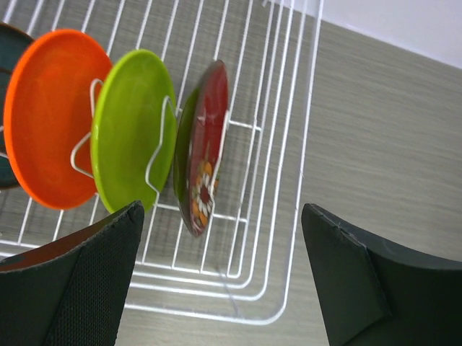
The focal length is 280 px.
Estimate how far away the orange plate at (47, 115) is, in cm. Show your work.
True span ≈ 13.4 cm
Opposite edges: (43, 204), (64, 29)
Span in the image = sqrt((64 - 43)^2 + (204 - 29)^2) = 176 px
Depth = focal length * true span / span in the image = 280 * 13.4 / 176 = 21.3 cm
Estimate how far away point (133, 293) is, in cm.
30.3
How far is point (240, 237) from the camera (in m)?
0.336
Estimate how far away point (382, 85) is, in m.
0.410
